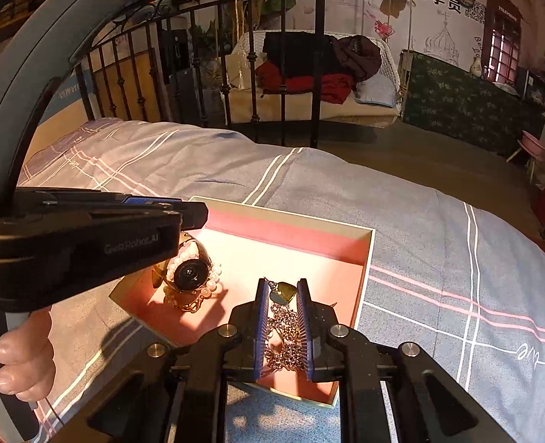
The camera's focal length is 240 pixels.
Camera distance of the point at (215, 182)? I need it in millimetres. 356 mm
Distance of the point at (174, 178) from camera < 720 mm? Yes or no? yes
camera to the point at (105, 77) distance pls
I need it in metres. 0.809 m
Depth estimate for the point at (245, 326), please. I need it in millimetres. 82 mm
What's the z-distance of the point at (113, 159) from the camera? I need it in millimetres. 429 mm
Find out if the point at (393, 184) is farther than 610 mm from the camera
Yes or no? no
